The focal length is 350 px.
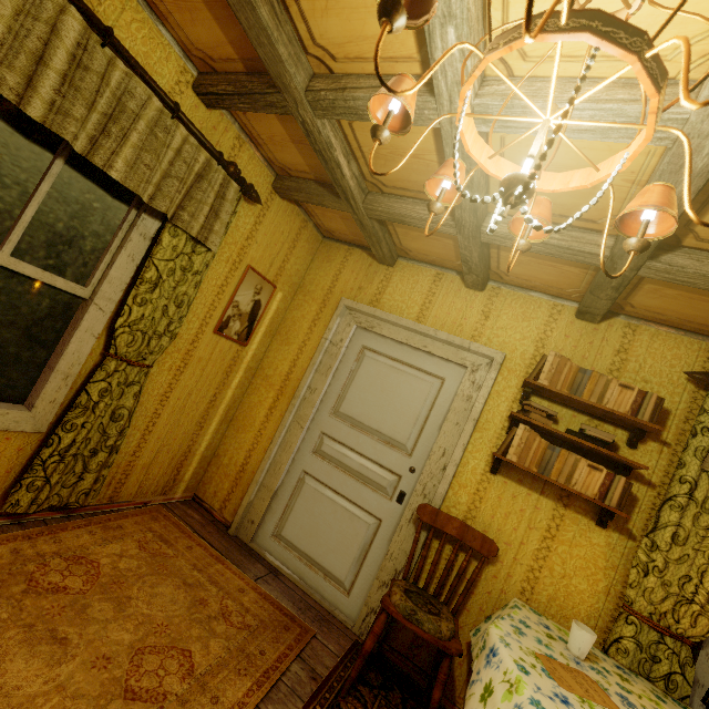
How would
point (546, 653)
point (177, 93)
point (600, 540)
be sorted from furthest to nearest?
point (600, 540), point (177, 93), point (546, 653)

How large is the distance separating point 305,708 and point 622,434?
2475 millimetres

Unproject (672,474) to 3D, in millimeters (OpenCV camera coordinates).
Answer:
(1902, 718, 2117)

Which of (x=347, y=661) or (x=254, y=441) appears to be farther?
(x=254, y=441)

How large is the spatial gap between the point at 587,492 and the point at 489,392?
2.84 ft

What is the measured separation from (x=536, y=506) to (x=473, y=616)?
85 centimetres

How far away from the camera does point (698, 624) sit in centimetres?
189

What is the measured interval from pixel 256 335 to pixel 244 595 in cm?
207

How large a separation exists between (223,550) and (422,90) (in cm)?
330

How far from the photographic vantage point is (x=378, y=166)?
2.21 m

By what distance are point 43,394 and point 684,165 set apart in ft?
10.4

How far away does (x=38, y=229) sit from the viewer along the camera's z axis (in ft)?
6.02

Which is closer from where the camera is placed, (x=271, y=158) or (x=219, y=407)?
(x=271, y=158)

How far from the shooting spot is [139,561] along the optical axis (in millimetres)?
2297

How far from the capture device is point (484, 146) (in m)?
1.12

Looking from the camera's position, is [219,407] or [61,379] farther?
[219,407]

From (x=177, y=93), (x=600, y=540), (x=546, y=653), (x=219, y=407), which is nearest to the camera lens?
(x=546, y=653)

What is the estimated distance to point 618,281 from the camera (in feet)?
6.61

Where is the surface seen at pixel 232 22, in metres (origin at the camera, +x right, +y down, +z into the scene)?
(-0.58, -1.58, 1.69)

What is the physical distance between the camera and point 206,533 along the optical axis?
2.98 meters

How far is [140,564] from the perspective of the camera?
227 cm

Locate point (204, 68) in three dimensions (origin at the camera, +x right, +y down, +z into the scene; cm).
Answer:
(-88, -168, 208)

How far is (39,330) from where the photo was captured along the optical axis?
1.99 m
